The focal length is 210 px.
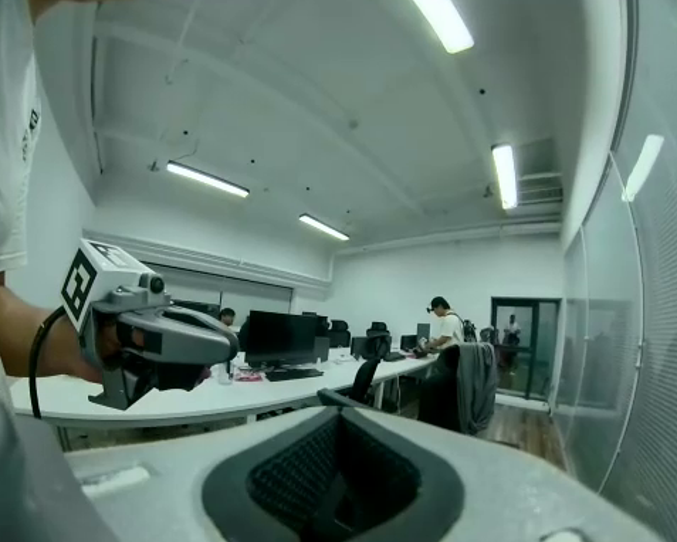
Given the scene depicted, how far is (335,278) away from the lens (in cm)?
613.5

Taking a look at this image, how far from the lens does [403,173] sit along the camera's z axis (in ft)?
11.79

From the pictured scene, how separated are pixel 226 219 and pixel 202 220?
0.51 meters

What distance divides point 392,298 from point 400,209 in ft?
6.65

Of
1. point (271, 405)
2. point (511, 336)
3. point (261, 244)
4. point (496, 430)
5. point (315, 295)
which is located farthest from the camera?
point (315, 295)

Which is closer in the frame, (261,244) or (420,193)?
(420,193)

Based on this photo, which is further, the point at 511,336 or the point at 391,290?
the point at 391,290

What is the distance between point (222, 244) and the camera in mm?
4270

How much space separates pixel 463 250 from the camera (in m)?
4.05

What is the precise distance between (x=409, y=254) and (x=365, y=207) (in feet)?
4.78

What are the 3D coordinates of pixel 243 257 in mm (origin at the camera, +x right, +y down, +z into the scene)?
(-2113, -332, 4578)

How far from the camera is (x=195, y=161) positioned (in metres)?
3.29

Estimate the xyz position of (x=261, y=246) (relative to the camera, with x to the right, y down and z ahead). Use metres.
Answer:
(-1.781, -0.602, 4.873)

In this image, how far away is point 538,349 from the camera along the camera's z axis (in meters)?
2.90

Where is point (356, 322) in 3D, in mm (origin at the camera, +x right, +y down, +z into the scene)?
(470, 1312, 5298)

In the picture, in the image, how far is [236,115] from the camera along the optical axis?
2.54m

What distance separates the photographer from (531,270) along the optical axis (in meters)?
3.12

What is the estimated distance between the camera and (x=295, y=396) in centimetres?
117.4

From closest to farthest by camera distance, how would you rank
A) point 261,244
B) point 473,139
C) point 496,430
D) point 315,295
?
point 496,430 → point 473,139 → point 261,244 → point 315,295

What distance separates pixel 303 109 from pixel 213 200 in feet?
9.47

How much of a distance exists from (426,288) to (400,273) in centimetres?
72.8

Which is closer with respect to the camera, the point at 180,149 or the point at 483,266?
the point at 180,149

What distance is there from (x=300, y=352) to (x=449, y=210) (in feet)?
13.92
